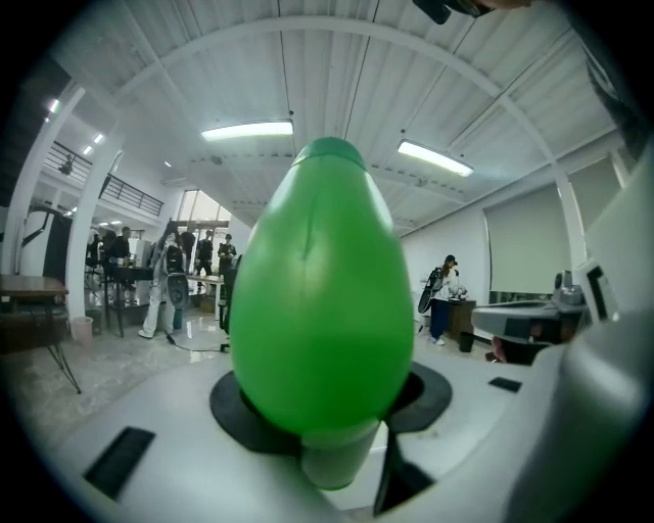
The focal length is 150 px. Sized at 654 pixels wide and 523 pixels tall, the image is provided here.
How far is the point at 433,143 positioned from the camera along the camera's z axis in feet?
5.111

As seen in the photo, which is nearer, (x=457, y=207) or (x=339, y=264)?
(x=339, y=264)

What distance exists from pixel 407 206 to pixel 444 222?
110.7 cm

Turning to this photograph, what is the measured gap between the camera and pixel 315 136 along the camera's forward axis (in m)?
1.787

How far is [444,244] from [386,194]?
2005 millimetres

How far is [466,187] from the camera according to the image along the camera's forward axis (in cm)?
223.2

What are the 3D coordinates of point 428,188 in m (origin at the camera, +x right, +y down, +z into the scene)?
(1.800, -1.350, 2.391)

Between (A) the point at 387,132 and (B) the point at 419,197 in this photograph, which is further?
(B) the point at 419,197

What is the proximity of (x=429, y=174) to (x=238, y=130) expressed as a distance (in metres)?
2.918

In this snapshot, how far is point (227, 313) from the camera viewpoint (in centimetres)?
128.8

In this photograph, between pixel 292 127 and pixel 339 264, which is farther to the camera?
pixel 292 127

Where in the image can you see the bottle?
[321,296]

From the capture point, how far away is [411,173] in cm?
229.1

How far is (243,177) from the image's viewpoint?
2717 mm

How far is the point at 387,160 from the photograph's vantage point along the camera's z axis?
2.115 meters

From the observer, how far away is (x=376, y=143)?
181.0cm

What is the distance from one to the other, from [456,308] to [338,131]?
3861 mm

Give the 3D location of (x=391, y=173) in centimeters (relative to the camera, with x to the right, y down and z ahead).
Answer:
(106.1, -153.4, 234.1)
